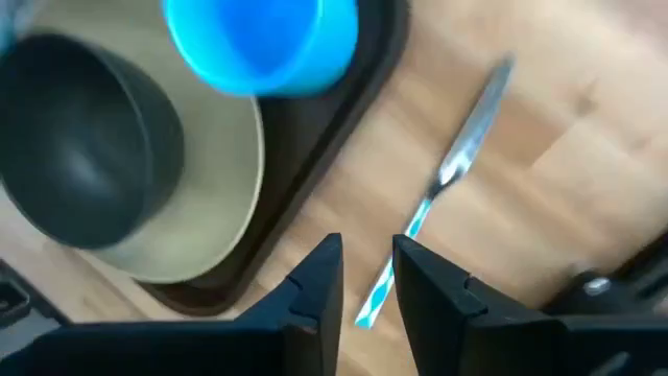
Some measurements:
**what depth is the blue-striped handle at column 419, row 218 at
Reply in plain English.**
The blue-striped handle at column 419, row 218 lies at roughly 261 mm from the camera.

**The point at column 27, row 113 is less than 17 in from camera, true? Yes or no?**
yes

